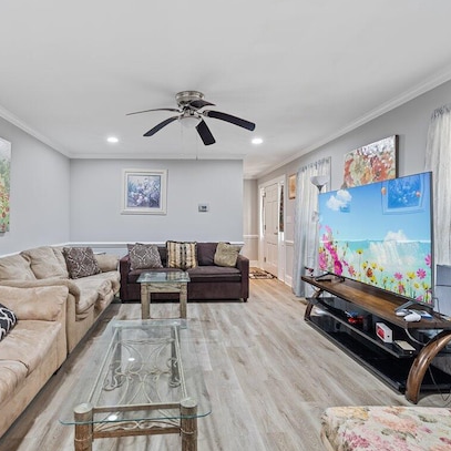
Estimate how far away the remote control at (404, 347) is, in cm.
229.5
